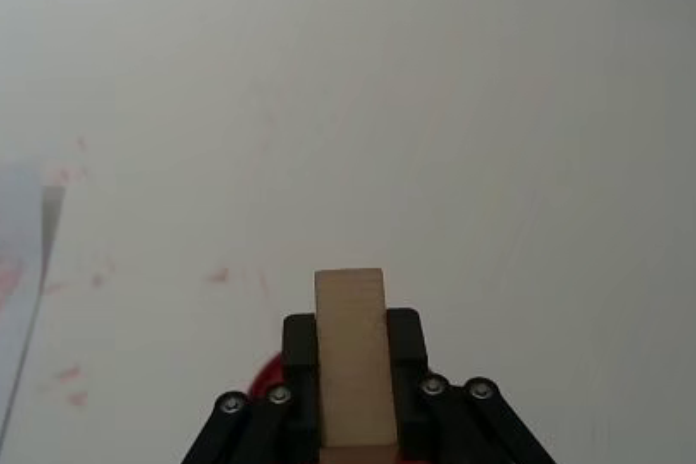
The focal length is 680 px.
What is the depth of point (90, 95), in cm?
29.1
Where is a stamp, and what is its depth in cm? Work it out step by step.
Position in the image: (351, 361)
Edges: (318, 371), (391, 368)
Apparent size = √((391 − 318)² + (371 − 368)²) = 73 px
True size ≈ 1.6 cm
Depth = focal length × true size ÷ apparent size = 680 × 1.6 ÷ 73 = 14.9 cm
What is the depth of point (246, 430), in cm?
13.7
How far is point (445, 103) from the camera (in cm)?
29.8
